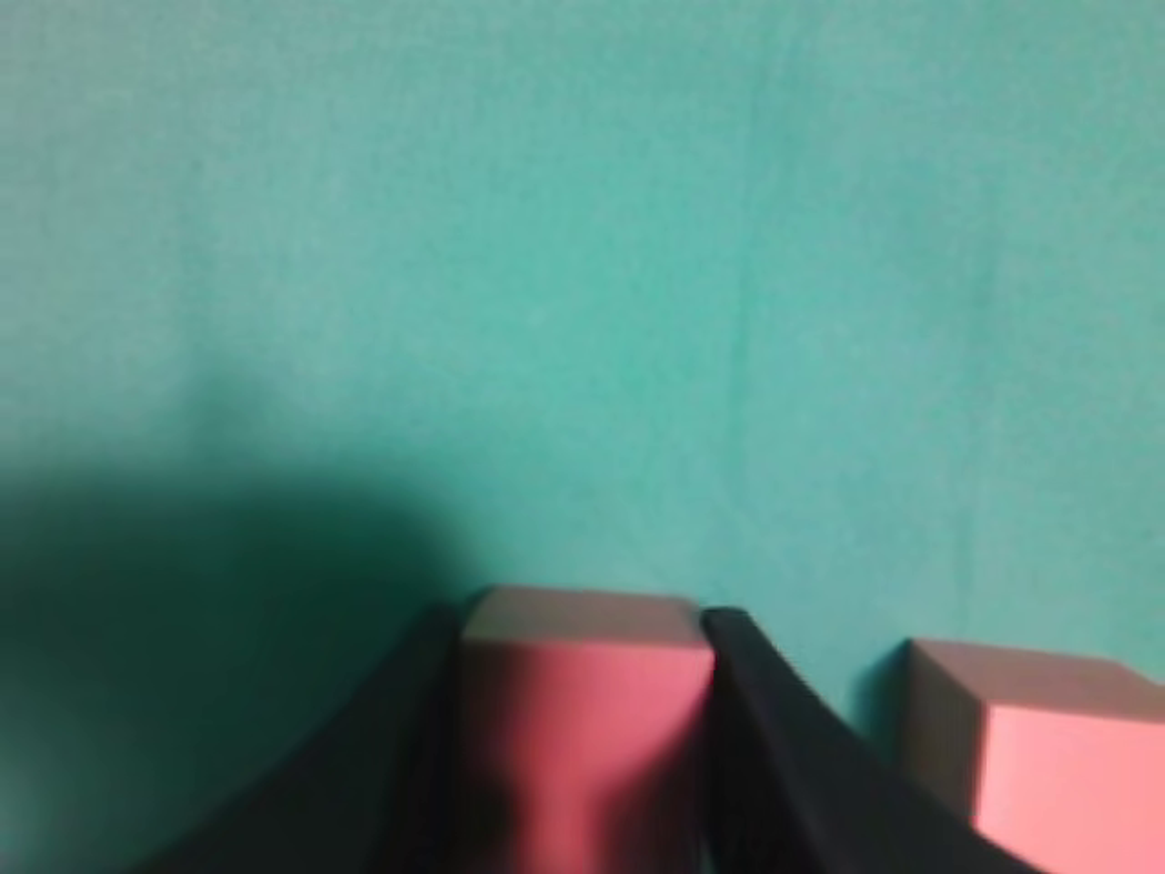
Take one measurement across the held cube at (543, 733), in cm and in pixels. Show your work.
Physical size ≈ 2.7 cm
Opposite edges: (457, 727), (698, 745)
Apparent size = √((698 − 457)² + (745 − 727)²) = 242 px
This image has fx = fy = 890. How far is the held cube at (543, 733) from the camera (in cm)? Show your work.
Depth = focal length × physical size ÷ apparent size = 890 × 2.7 ÷ 242 = 9.9 cm
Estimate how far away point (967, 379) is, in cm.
13.4
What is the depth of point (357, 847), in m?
0.07
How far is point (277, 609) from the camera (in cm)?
14.0
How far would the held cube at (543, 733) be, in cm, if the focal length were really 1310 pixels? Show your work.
Depth = focal length × physical size ÷ apparent size = 1310 × 2.7 ÷ 242 = 14.6 cm
